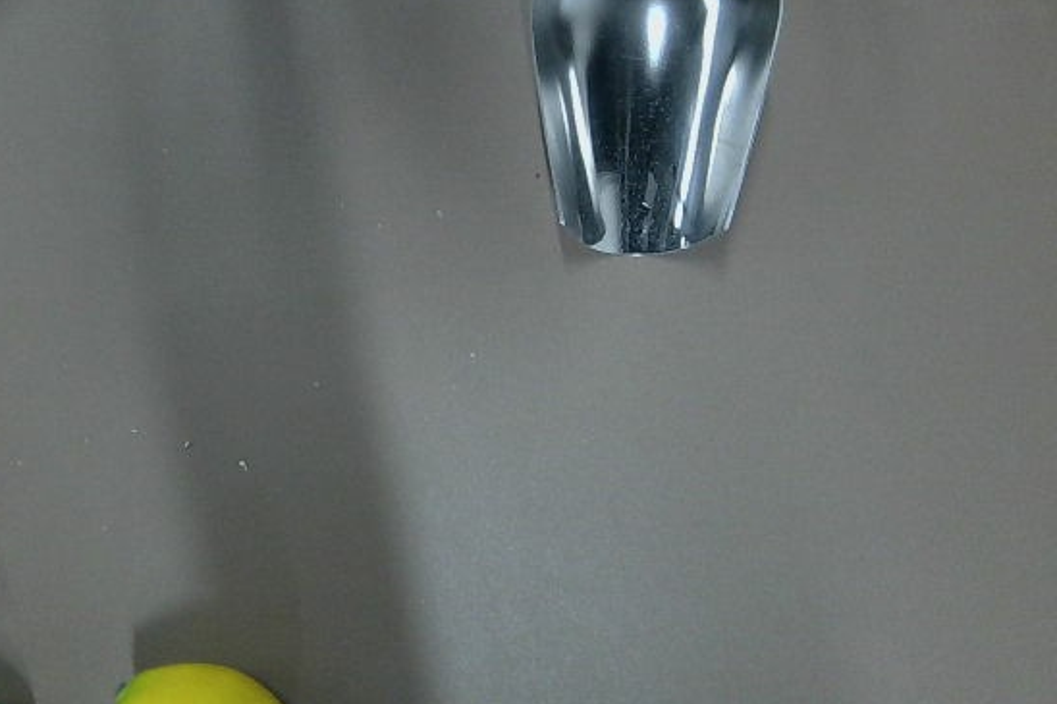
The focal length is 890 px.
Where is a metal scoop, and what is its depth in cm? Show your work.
Position in the image: (656, 64)
Endpoints: (533, 25), (780, 25)
Apparent size = 780 - 533 = 247 px
Real size ~ 9.5 cm
Depth = focal length * real size / apparent size = 890 * 9.5 / 247 = 34.2 cm
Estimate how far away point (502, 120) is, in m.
0.386
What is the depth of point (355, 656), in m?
0.394
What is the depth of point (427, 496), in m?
0.391
